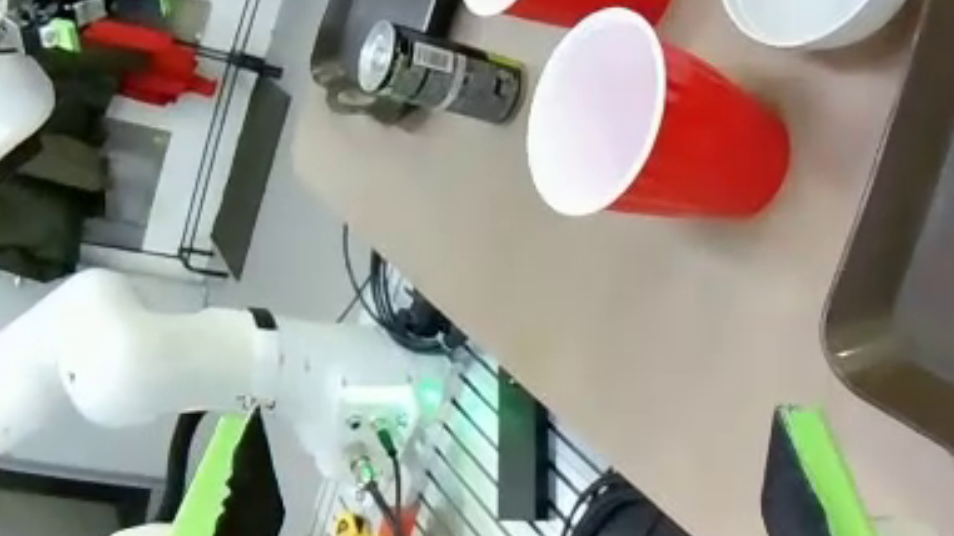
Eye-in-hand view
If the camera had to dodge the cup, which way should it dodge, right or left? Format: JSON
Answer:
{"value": "left"}
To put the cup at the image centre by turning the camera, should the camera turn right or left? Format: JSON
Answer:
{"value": "right"}
